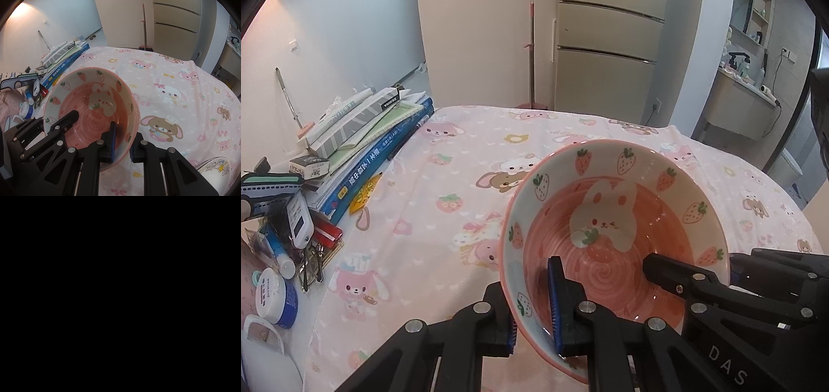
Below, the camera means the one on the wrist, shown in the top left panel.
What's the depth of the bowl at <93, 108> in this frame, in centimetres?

14.2

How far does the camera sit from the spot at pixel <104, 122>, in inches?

5.3

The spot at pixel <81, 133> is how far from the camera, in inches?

5.1

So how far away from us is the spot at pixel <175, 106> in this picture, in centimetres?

18.8

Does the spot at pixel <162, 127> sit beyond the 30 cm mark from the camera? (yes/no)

no

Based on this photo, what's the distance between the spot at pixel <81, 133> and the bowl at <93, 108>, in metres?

0.044

